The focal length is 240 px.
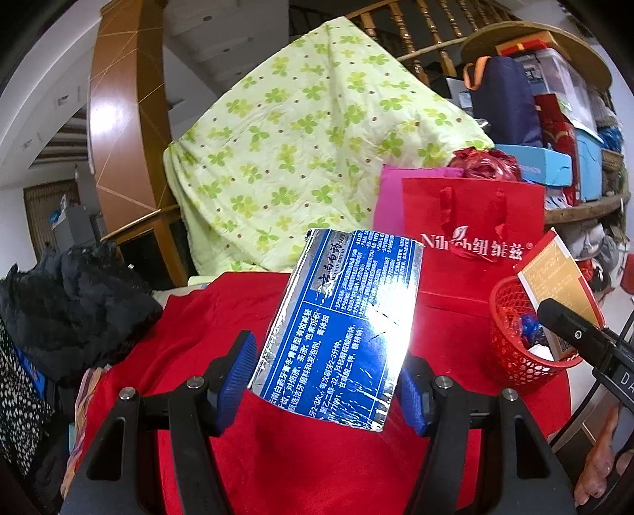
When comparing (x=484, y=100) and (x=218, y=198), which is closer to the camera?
(x=484, y=100)

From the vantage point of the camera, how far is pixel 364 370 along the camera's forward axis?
89 millimetres

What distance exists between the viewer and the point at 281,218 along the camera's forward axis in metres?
1.155

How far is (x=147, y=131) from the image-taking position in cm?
84.9

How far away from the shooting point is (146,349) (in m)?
0.611

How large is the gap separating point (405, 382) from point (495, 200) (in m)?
0.499

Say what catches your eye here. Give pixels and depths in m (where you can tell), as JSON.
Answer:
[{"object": "medicine box", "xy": [555, 281]}, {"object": "pink bag", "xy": [388, 197], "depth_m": 0.789}, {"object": "red paper gift bag", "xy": [471, 246], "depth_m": 0.480}, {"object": "red tablecloth", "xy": [300, 467], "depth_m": 0.295}, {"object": "basket", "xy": [511, 356], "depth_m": 0.283}, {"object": "green clover blanket", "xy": [300, 158], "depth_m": 1.110}]

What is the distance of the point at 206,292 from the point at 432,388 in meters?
0.866

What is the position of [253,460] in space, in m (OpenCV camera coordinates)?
(-0.109, 0.321, 0.313)

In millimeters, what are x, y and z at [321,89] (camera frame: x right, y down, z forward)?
(22, -946, 1003)

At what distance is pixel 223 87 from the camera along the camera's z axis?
10.329 feet

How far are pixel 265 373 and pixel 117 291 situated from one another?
0.826 metres

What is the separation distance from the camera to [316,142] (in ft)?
3.564

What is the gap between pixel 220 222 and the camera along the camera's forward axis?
1061 mm

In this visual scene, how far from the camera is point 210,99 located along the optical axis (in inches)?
123.41

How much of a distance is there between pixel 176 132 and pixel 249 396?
4.686 metres

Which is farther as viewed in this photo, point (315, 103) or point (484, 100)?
point (315, 103)
